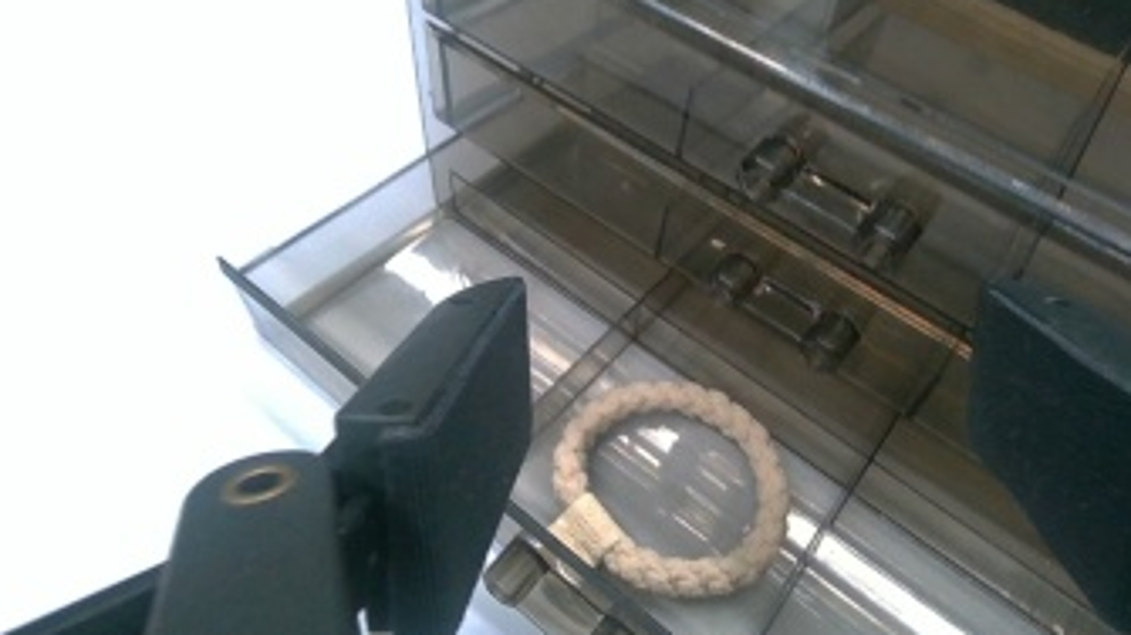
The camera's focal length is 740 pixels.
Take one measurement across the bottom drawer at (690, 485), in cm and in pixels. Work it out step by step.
Real size ≈ 9.6 cm
Edge pixels: (541, 626), (886, 302)
Apparent size = √((886 − 541)² + (626 − 302)²) = 473 px
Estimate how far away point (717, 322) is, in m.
0.186
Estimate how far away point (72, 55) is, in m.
0.255
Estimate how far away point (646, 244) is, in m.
0.186
